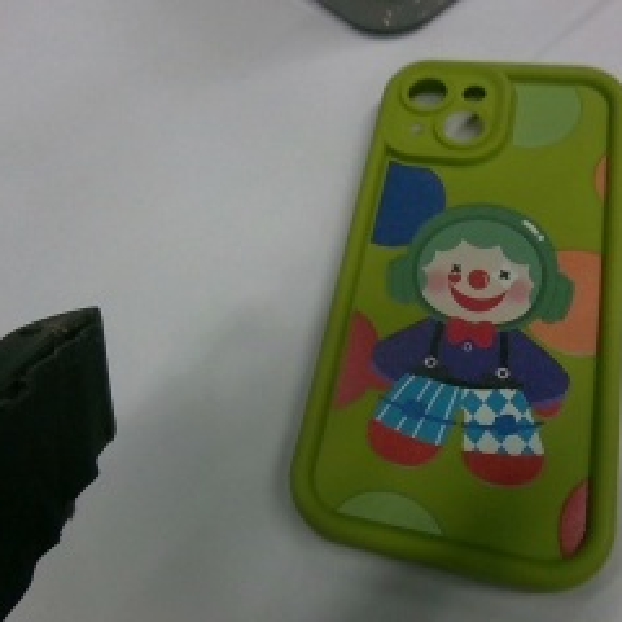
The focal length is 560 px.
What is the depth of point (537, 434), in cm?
13.4
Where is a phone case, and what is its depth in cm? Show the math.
Pixel: (454, 462)
Edge pixels: (330, 315), (620, 331)
Size in the image = √((620 − 330)² + (331 − 315)²) = 290 px
Actual size ≈ 7.4 cm
Distance = focal length × actual size ÷ size in the image = 560 × 7.4 ÷ 290 = 14.3 cm
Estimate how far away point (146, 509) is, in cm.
15.4
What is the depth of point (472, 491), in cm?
13.1
